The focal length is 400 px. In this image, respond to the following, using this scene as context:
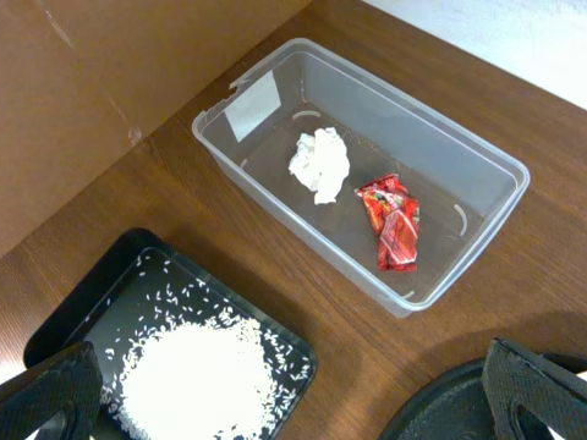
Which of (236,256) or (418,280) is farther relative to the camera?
(236,256)

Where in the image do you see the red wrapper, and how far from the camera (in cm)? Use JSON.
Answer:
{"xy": [391, 220], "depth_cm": 43.4}

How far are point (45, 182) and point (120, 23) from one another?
213 mm

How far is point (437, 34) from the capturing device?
591mm

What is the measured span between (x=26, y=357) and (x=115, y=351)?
3.34 inches

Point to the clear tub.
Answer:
[417,108]

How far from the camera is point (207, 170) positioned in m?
0.534

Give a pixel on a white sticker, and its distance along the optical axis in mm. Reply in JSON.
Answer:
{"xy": [252, 103], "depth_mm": 500}

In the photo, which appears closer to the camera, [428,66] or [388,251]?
[388,251]

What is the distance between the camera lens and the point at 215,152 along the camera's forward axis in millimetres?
434

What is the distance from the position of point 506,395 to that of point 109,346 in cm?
44.3

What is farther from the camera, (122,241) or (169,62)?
(169,62)

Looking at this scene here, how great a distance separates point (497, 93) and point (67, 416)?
1.956 ft

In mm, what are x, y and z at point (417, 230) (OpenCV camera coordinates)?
(145, 12, 461)

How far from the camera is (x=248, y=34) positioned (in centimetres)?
59.8

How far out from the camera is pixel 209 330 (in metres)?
0.431

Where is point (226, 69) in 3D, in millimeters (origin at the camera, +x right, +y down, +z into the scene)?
(-102, -232, 610)

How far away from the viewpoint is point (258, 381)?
1.319ft

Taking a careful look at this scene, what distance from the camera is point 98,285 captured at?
0.449 metres

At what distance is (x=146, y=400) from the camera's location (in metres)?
0.408
